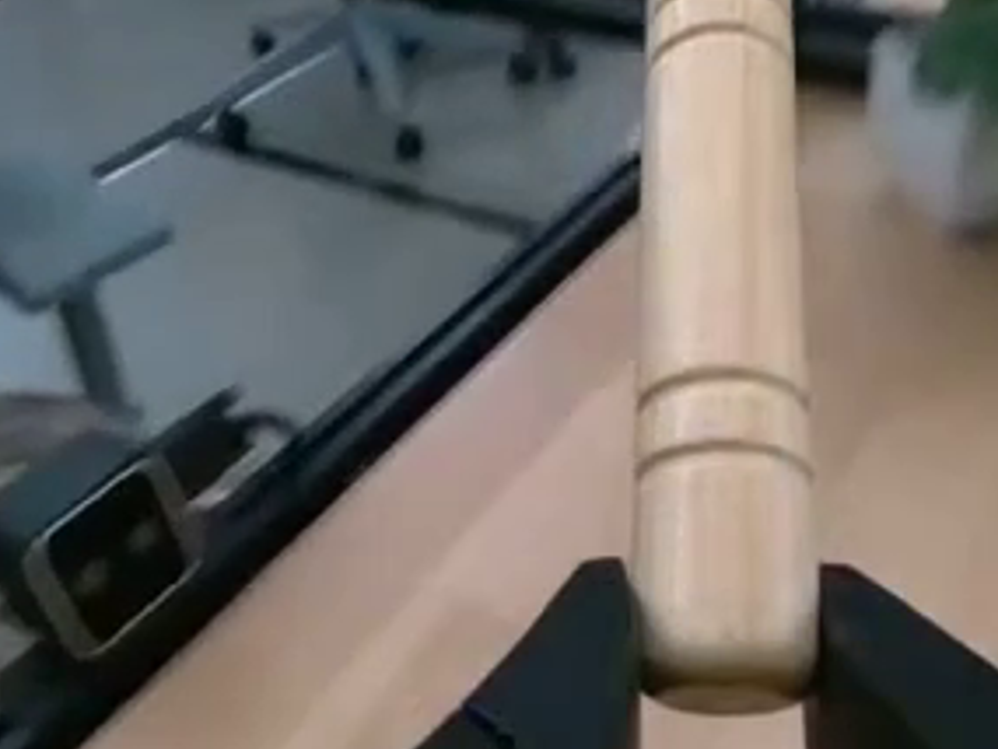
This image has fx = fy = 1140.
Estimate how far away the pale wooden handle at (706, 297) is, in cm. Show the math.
Physical size: about 1.5 cm
Opposite edges: (642, 297), (800, 297)
Size in pixels = 800 - 642 = 158 px
Distance = focal length * physical size / size in pixels = 1140 * 1.5 / 158 = 10.8 cm
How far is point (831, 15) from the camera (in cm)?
58.7
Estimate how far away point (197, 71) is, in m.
2.537
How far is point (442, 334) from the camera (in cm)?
43.1
